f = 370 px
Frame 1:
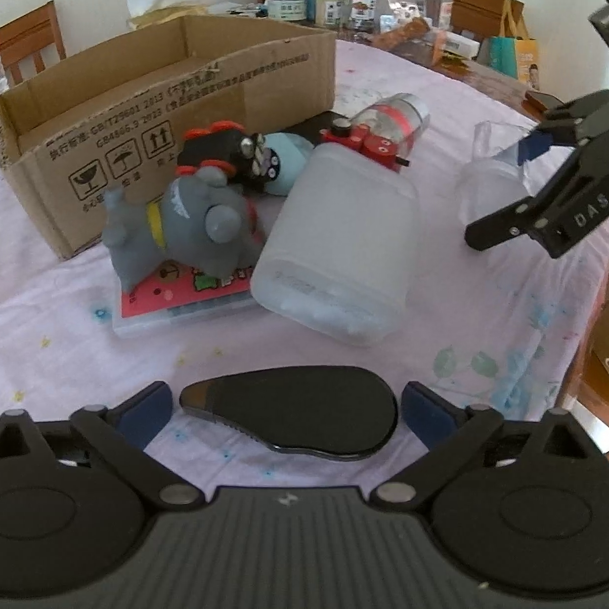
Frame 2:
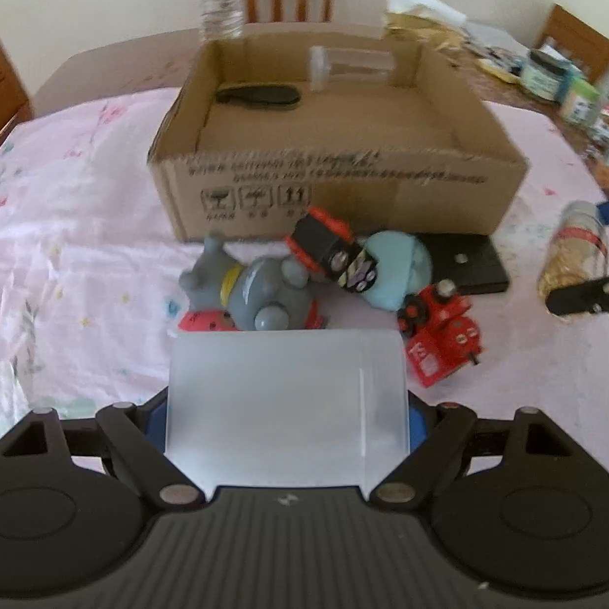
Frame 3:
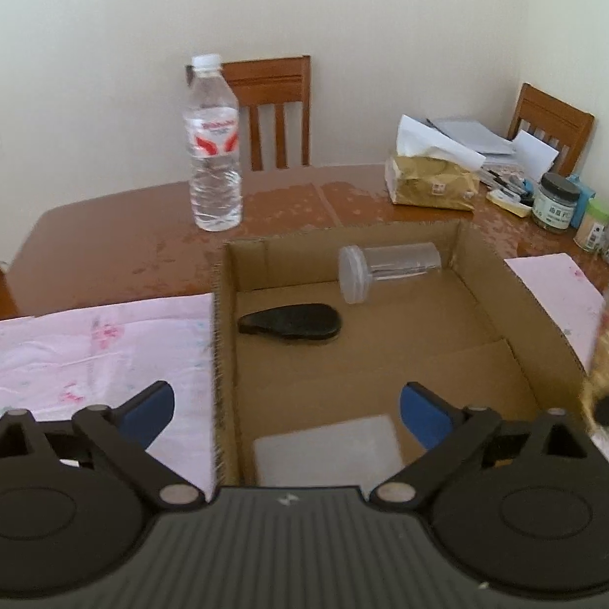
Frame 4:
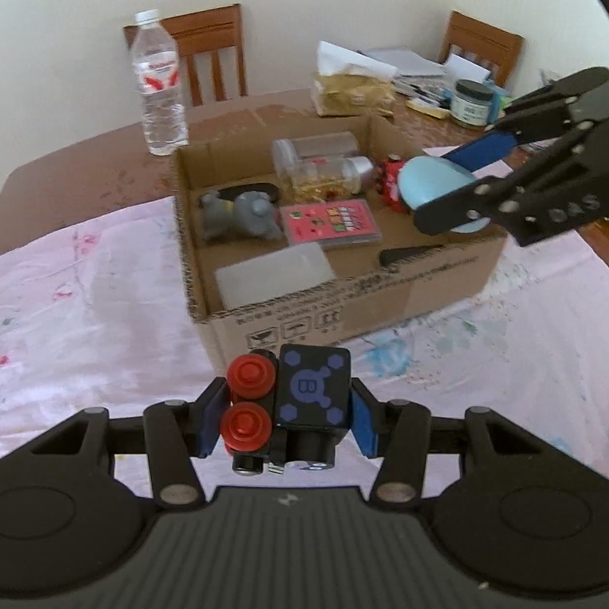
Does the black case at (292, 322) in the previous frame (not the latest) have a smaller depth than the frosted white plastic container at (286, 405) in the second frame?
No.

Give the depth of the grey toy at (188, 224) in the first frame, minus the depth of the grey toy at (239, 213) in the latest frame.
-165 millimetres.

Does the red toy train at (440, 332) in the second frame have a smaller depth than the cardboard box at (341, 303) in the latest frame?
Yes.

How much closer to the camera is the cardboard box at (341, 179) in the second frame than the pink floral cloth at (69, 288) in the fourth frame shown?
117 millimetres.

